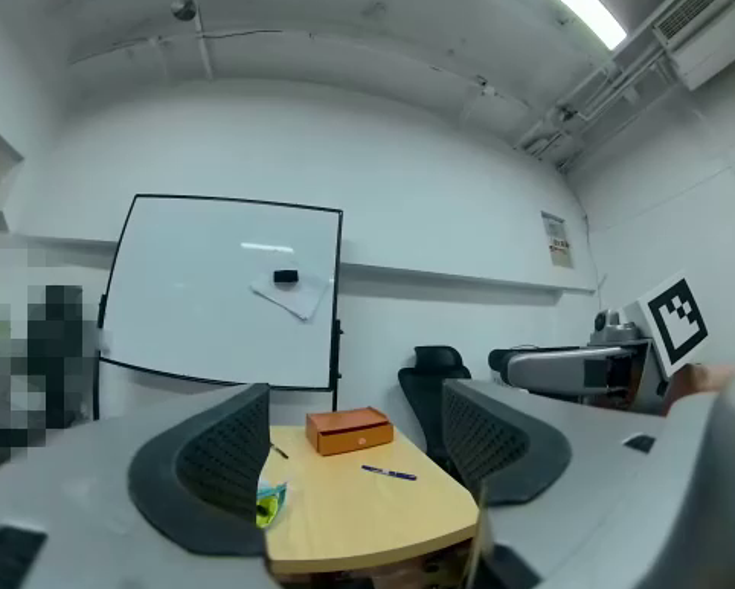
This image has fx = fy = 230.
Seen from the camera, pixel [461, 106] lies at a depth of 5.4 feet.
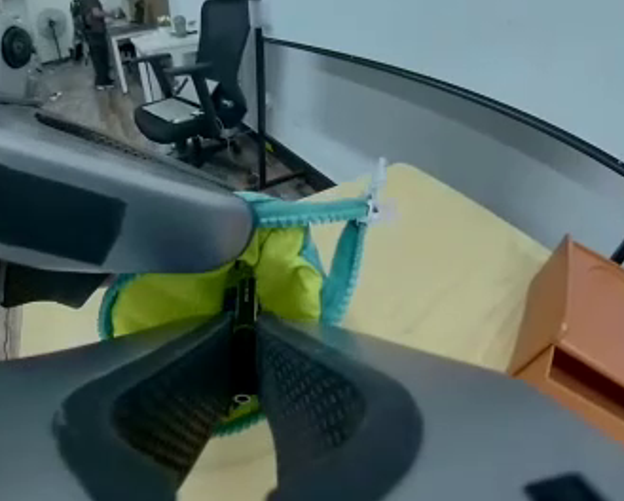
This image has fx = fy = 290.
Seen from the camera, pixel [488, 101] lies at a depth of 1.5 feet.
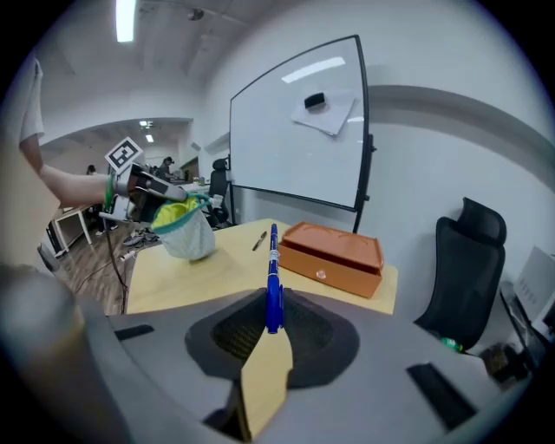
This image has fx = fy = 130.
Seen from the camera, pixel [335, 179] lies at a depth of 1.8 feet.
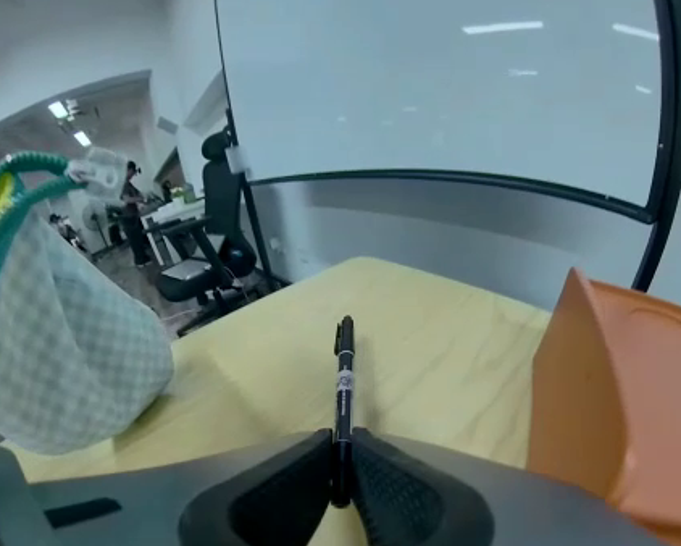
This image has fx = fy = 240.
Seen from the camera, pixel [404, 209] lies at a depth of 2.7 feet.
